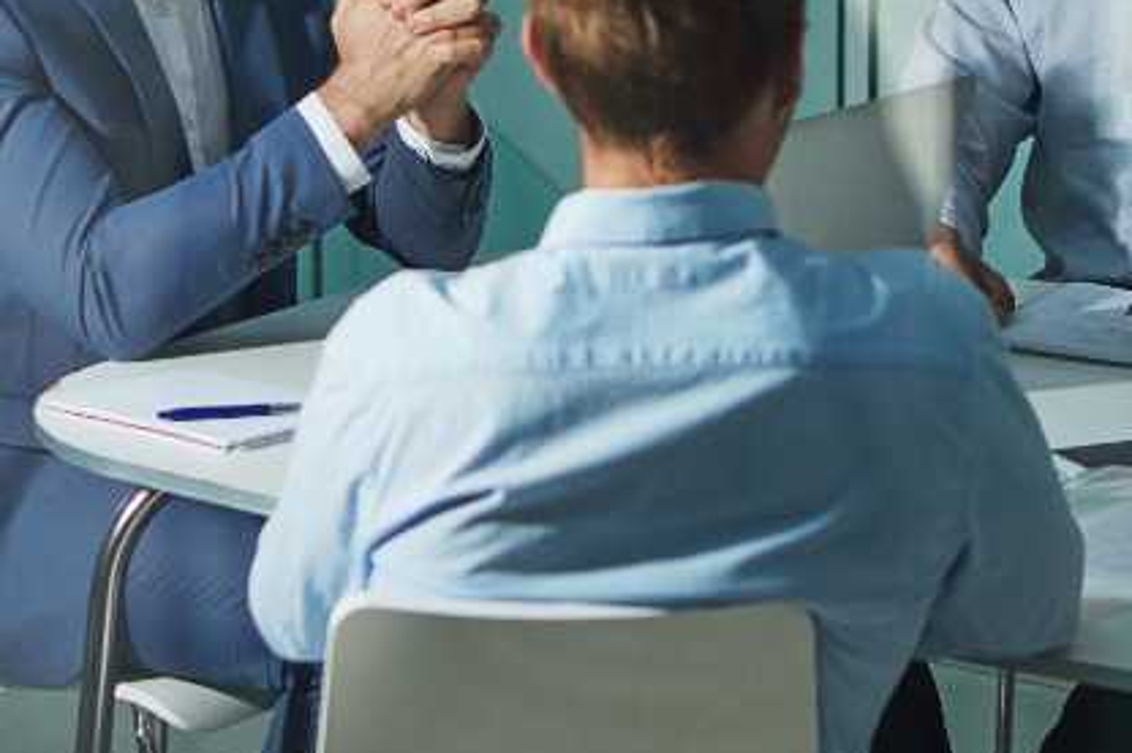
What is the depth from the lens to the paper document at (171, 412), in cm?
391.1
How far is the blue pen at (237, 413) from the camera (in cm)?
388.0
